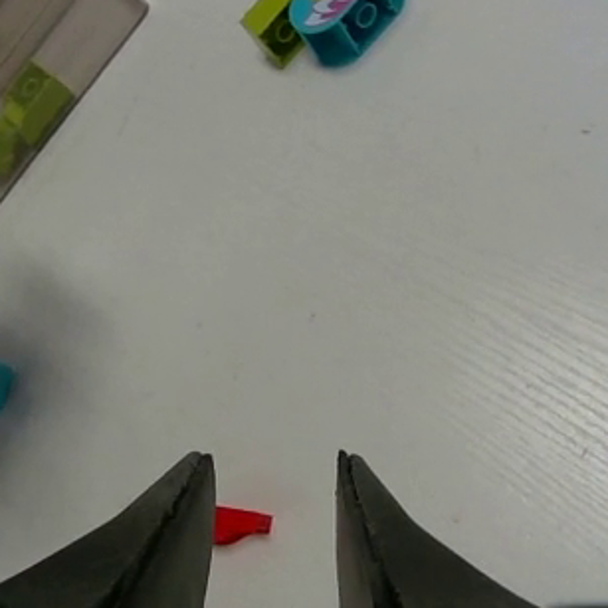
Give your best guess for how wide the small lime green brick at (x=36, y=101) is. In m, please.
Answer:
0.040m
